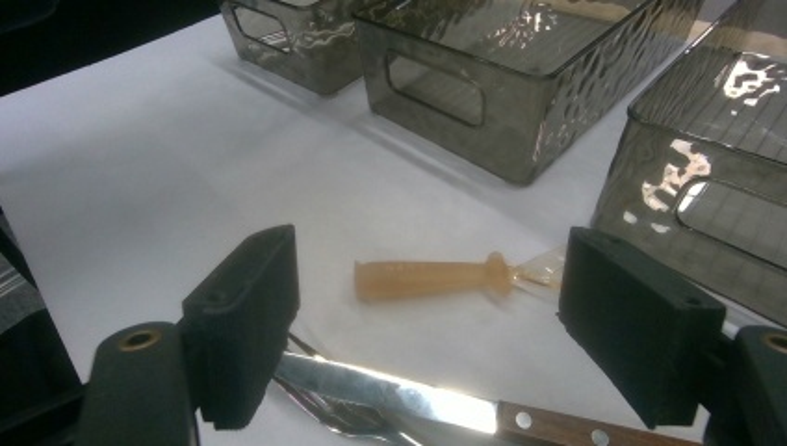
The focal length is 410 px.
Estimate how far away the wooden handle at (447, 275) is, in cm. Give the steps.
Real span ≈ 7.9 cm
Endpoints: (355, 280), (511, 273)
Apparent span = √((511 - 355)² + (280 - 273)²) = 156 px
Distance from the camera = focal length × real span / apparent span = 410 × 7.9 / 156 = 20.8 cm
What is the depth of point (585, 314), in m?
0.089
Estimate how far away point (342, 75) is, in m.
0.349
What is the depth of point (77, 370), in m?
0.202
